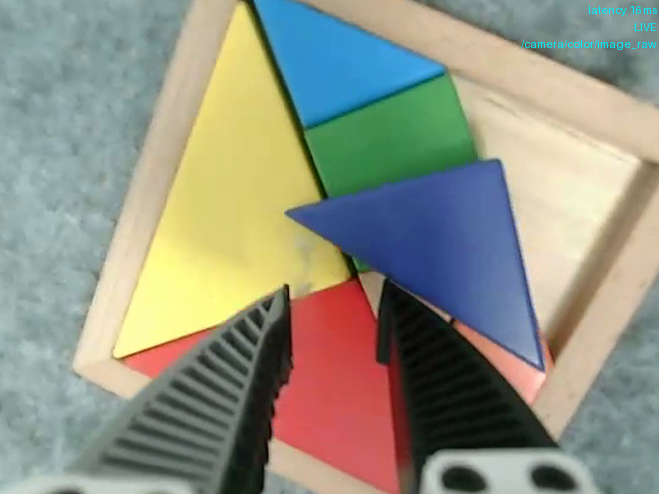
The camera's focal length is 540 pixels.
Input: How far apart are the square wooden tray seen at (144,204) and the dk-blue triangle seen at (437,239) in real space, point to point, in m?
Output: 0.075
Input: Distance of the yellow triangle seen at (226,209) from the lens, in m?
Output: 0.139
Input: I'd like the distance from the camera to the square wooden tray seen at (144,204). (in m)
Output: 0.142
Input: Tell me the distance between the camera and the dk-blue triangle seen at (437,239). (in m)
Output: 0.124
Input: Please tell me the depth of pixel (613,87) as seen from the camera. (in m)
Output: 0.118
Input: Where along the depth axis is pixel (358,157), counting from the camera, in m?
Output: 0.130
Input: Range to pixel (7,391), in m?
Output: 0.172
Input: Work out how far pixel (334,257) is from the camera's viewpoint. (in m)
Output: 0.136
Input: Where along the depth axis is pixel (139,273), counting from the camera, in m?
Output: 0.147
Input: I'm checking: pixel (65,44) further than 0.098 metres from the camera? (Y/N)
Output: Y
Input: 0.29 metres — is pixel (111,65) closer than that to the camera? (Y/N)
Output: Y
